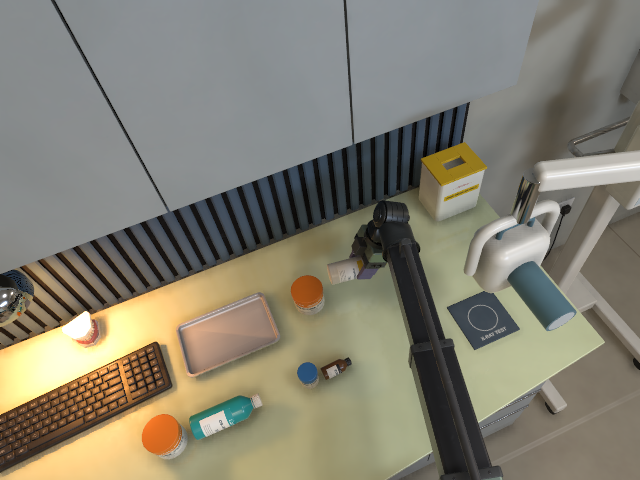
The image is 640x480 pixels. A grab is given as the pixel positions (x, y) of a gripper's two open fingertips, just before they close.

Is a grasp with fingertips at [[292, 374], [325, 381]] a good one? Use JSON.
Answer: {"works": true}

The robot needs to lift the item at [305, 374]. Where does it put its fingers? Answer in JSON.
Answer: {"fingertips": [[295, 381], [322, 372]]}

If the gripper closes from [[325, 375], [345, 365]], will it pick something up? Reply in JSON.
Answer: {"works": false, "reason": "too_narrow"}

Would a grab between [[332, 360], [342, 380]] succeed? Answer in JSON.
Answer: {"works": true}

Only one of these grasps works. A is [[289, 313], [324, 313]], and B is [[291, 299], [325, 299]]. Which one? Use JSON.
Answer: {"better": "B", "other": "slips"}

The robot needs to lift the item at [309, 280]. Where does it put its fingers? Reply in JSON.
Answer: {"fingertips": [[291, 298], [324, 290]]}

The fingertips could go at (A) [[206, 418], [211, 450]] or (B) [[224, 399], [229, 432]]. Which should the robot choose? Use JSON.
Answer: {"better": "B", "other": "finger_hits_object"}

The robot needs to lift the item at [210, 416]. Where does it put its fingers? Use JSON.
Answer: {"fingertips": [[226, 397], [226, 435]]}

